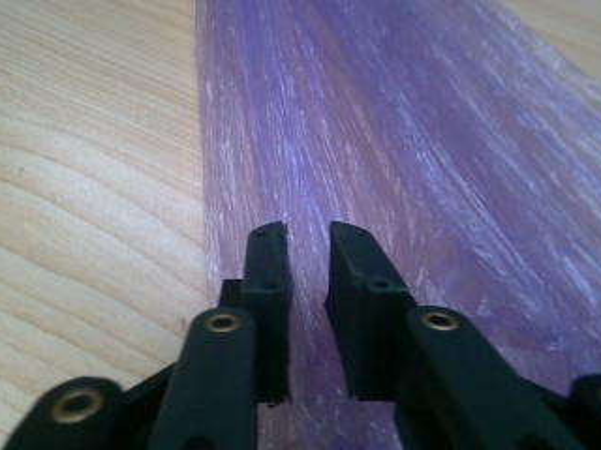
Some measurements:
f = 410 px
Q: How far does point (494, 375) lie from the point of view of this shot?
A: From the lens, point (494, 375) is about 0.056 meters away.
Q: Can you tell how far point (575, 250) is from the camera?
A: From the viewpoint of this photo, point (575, 250) is 0.139 meters away.
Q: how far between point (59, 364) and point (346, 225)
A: distance from point (59, 364) to point (346, 225) is roughly 0.081 meters
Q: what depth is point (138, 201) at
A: From the lens, point (138, 201) is about 0.130 meters away.
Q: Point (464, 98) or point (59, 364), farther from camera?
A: In terms of distance to the camera, between point (464, 98) and point (59, 364) the larger belongs to point (464, 98).
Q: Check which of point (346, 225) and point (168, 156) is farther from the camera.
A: From the camera's viewpoint, the farther of point (346, 225) and point (168, 156) is point (168, 156).
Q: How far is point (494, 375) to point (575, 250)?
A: The Euclidean distance from point (494, 375) to point (575, 250) measures 0.105 meters.
